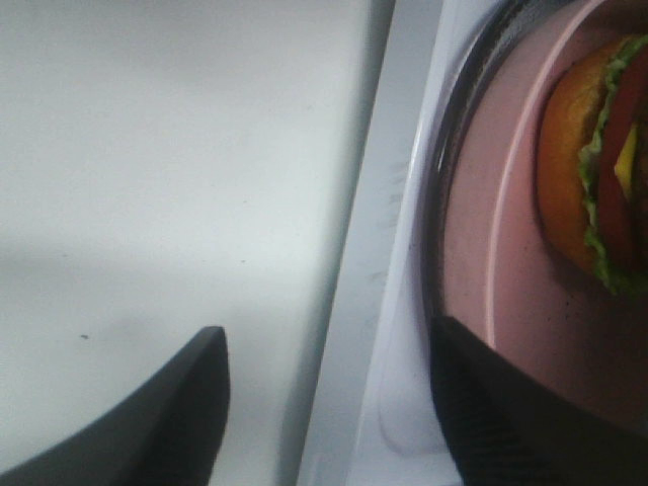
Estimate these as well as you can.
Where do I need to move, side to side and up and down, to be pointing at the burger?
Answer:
4.8 inches to the right and 2.2 inches up
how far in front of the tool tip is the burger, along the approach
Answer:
About 4.7 inches
